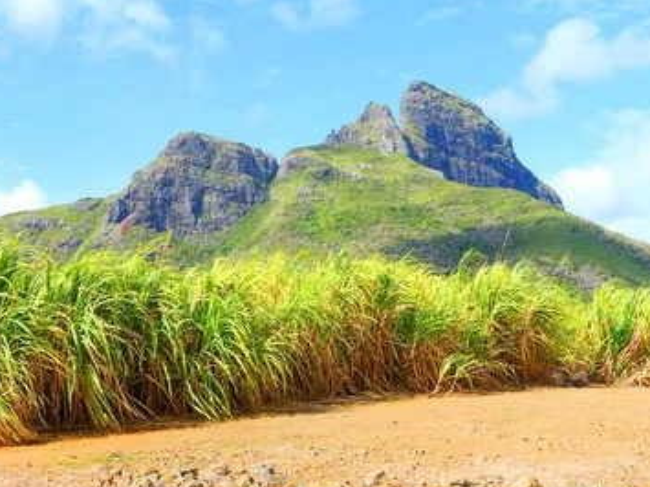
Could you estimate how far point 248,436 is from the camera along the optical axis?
412 cm

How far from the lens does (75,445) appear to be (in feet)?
12.9

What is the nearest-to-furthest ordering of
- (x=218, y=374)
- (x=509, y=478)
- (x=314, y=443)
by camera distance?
(x=509, y=478)
(x=314, y=443)
(x=218, y=374)

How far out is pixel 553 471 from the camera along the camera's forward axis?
3.45 metres

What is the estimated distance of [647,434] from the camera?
477cm

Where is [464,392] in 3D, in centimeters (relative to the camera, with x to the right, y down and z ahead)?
(122, 132, 656)

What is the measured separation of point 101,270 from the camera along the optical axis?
4.94 meters

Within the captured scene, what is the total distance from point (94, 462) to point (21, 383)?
3.79 feet

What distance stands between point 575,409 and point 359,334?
177cm

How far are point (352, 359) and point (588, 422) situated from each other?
6.41 ft

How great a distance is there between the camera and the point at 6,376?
4.10 meters

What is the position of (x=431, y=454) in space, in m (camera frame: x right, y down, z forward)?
(0.54, 1.09, 3.79)

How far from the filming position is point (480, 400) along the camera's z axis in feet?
19.6

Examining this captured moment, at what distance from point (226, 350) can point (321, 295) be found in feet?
4.70

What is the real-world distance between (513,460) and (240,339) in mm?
2115

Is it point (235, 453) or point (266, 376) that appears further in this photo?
point (266, 376)

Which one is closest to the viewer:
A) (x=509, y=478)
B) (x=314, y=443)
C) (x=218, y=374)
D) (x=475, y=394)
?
(x=509, y=478)

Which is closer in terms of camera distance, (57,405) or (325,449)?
(325,449)

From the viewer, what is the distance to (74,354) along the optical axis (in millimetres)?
4357

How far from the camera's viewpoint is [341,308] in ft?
20.6

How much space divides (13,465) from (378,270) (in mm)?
4035

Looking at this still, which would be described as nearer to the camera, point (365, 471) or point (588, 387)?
point (365, 471)

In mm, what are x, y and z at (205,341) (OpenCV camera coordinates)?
(-837, 690, 5015)
